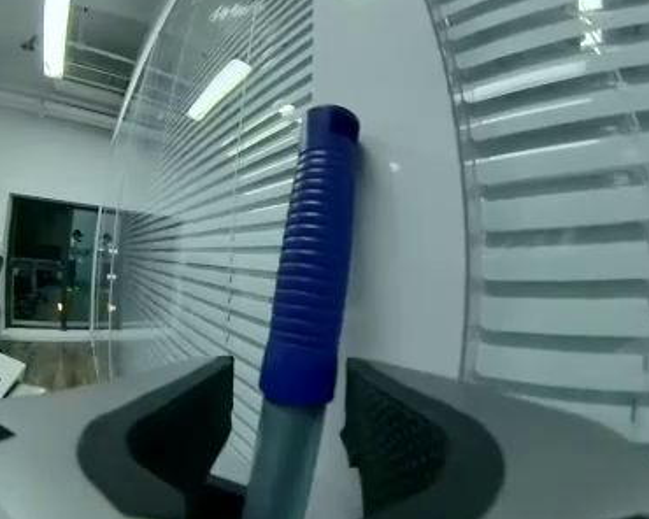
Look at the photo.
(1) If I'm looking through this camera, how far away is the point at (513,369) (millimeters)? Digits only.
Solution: 122
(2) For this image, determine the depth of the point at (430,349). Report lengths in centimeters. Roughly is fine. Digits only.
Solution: 15
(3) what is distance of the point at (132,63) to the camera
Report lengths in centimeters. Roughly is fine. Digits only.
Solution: 199
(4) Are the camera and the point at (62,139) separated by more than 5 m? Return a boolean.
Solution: false
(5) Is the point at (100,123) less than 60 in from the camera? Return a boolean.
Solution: false
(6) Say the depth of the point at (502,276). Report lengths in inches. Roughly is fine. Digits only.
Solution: 5
